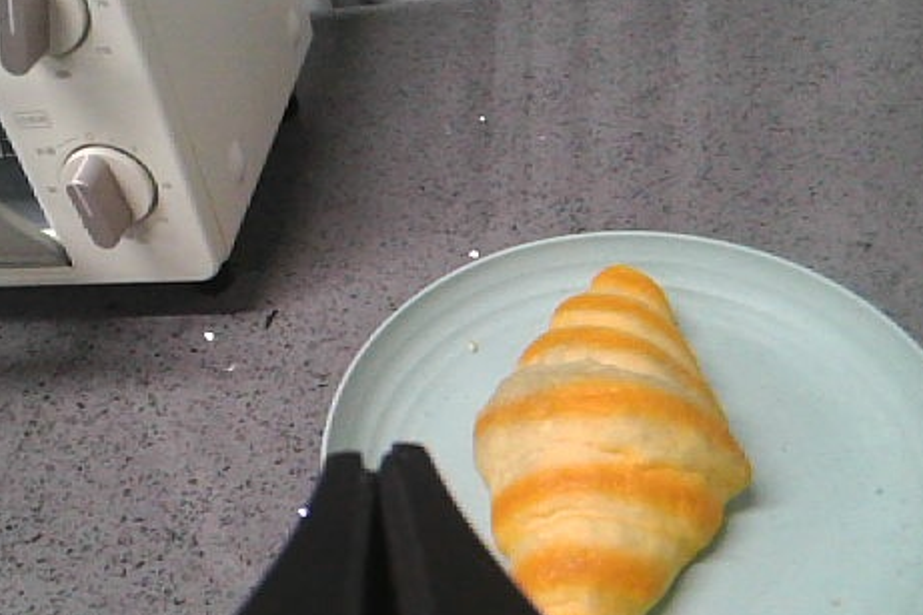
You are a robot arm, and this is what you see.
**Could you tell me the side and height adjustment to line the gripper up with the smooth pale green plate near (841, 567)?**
Move 13.8 cm to the right and 11.9 cm down to align with the smooth pale green plate near (841, 567).

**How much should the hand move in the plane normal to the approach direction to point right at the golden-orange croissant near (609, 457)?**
The alignment correction needed for the golden-orange croissant near (609, 457) in the gripper's frame is 6.8 cm to the right and 8.6 cm down.

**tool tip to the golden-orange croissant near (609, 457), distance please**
roughly 18.5 cm

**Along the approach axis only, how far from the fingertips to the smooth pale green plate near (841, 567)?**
14.2 cm or so.

